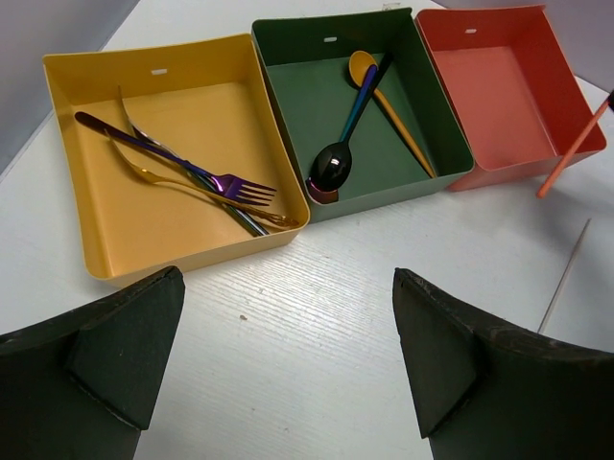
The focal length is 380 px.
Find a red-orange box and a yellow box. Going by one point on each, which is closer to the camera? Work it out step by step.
Red-orange box: at (510, 85), depth: about 49.8 cm
Yellow box: at (195, 95), depth: about 40.0 cm
Compare the depths: 40.0 < 49.8
Answer: yellow box
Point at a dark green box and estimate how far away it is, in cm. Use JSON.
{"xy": [312, 91], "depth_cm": 43.1}
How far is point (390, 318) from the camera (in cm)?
37.7
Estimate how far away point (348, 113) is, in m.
0.433
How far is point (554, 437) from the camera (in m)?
0.058
